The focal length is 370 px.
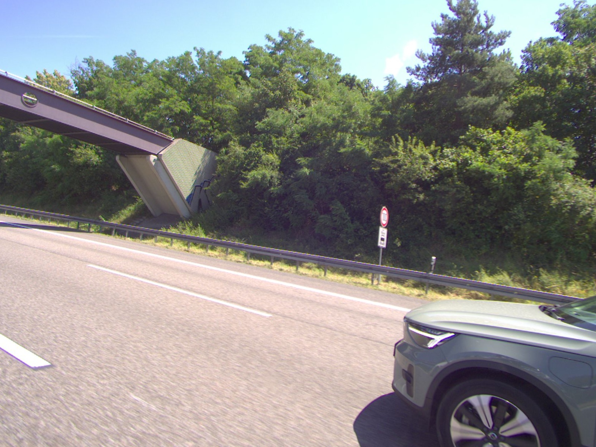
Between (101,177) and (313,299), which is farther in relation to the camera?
(101,177)

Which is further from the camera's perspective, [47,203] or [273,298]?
[47,203]

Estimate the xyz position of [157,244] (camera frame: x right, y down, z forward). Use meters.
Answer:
(-7.68, 1.10, 20.03)

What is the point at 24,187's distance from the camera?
38.0 m

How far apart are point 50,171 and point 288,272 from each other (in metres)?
31.6

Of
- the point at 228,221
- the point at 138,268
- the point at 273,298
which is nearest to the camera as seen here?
the point at 273,298

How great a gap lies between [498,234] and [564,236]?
2.78 m

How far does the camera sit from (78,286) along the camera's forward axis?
710 centimetres

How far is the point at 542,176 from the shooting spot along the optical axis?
1533 cm

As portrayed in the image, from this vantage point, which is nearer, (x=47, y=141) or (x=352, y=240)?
(x=352, y=240)

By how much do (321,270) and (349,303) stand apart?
7303 mm

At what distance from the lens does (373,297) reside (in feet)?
35.4

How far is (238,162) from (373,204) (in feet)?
31.2

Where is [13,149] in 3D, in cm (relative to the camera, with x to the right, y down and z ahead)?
(-3109, -780, 4056)

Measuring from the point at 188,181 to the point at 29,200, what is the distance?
80.5ft

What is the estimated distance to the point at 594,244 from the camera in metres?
14.8

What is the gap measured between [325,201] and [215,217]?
768 centimetres

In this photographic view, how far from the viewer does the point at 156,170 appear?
23852mm

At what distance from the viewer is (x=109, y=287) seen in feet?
24.2

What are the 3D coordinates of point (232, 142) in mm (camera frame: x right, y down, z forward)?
(-4694, -5593, 26743)

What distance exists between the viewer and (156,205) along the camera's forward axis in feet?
91.3

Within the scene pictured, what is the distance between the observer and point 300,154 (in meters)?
22.7

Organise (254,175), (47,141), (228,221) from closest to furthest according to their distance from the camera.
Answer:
(254,175) < (228,221) < (47,141)
